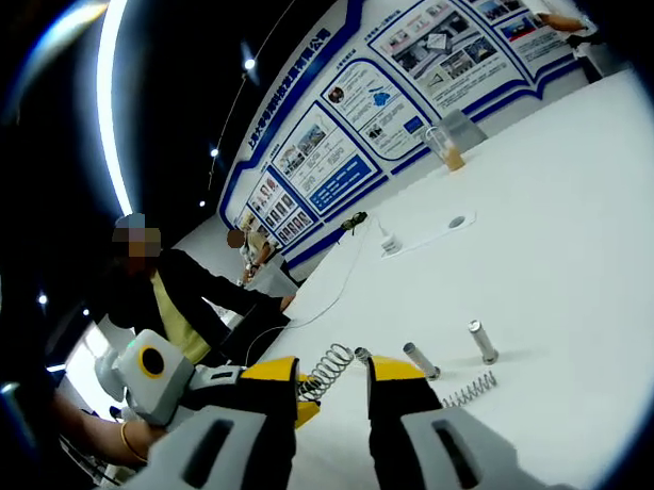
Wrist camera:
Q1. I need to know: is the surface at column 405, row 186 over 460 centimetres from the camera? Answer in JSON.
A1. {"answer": false}

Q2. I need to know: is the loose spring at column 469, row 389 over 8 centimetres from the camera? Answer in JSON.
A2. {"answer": true}

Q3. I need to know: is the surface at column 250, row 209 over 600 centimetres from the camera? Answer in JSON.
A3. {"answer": false}

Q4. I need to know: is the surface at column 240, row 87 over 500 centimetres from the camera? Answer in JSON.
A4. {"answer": false}

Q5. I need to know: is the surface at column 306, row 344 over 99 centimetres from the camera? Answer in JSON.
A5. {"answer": false}

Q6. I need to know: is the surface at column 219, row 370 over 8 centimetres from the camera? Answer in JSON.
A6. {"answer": true}

